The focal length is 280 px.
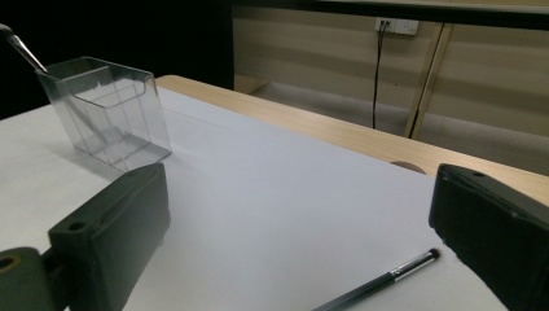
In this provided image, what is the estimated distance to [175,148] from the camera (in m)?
0.355

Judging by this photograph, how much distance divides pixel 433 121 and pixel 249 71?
1.055 meters

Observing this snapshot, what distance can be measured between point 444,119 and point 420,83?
26.7 cm

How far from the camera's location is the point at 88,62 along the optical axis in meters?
0.339

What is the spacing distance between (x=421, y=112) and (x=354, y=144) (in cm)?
112.3

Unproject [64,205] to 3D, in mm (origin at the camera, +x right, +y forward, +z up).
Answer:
(-208, 277, -50)

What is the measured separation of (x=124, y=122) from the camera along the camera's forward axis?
0.282 m

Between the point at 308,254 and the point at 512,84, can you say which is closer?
the point at 308,254

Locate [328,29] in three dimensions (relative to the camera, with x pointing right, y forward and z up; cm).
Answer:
(26.0, 134.6, 60.4)

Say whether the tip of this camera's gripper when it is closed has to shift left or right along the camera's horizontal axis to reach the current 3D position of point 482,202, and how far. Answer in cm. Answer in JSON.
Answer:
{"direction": "right", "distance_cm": 4.2}

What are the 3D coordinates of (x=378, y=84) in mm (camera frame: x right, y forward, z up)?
(507, 1359, 340)

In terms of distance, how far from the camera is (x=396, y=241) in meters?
0.236

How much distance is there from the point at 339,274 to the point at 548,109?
1377mm

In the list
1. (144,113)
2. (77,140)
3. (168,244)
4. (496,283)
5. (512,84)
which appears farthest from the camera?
(512,84)

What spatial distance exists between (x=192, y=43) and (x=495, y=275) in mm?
1203

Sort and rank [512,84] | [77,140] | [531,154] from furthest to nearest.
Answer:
[531,154]
[512,84]
[77,140]

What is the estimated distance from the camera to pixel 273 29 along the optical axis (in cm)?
149.0

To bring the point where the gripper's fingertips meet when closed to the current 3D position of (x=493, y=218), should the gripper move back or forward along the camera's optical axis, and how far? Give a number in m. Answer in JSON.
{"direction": "back", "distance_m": 0.048}

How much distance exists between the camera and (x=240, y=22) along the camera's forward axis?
157.6cm

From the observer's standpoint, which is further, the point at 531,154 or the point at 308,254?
the point at 531,154

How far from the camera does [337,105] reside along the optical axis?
1687 mm

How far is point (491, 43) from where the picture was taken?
1082mm

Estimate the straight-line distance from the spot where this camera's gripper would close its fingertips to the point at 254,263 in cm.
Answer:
13.8

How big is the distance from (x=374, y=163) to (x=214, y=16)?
3.596 ft

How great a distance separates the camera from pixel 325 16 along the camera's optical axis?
1.325 m

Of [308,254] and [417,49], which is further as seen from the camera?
[417,49]

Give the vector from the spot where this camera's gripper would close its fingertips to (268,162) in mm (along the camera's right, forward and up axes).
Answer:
(-15, 217, -2)
